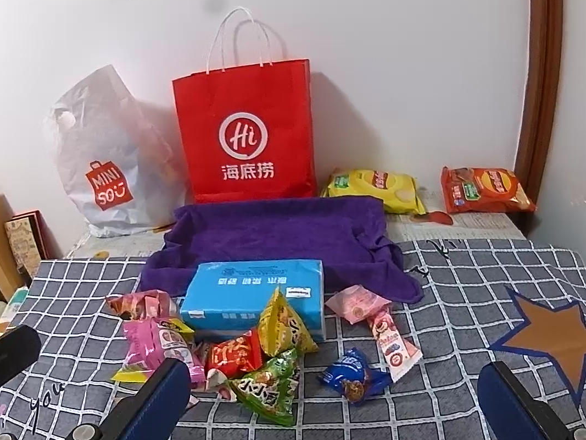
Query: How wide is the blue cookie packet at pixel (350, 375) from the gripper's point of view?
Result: Around 5.2 cm
